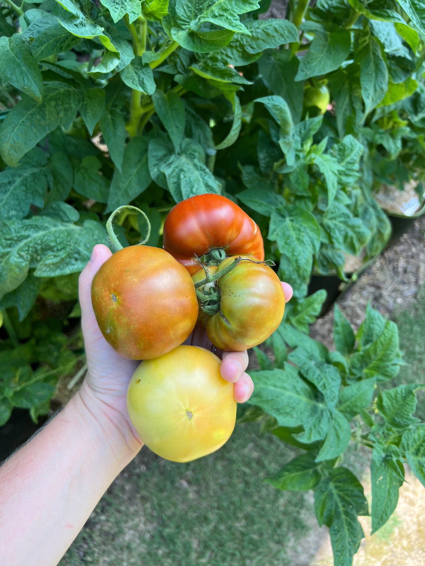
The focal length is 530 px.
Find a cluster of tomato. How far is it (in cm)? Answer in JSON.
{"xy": [173, 310], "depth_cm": 35.3}
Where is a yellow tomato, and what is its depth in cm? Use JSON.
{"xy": [181, 403], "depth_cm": 35.3}
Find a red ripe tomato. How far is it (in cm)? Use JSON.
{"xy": [143, 302], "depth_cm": 34.7}
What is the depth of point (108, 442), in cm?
45.2
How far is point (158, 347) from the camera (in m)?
0.358
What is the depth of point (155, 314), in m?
0.348
